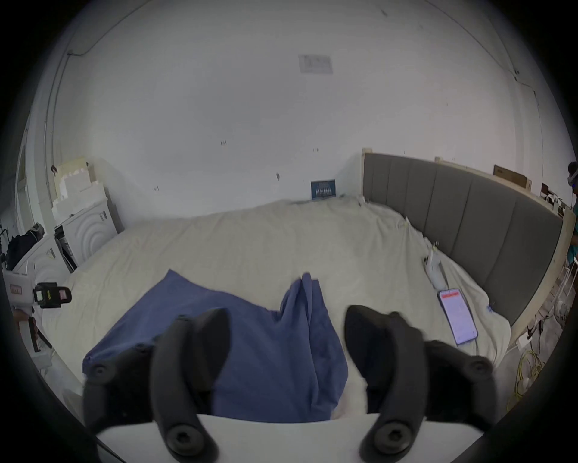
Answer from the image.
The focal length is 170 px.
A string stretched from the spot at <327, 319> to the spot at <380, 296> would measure 6.0 in.
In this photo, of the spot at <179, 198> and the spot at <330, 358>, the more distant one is the spot at <179, 198>.
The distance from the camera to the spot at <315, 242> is 24.4 in.
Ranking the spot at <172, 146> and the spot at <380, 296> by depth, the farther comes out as the spot at <172, 146>.
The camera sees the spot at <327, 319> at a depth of 13.2 in.
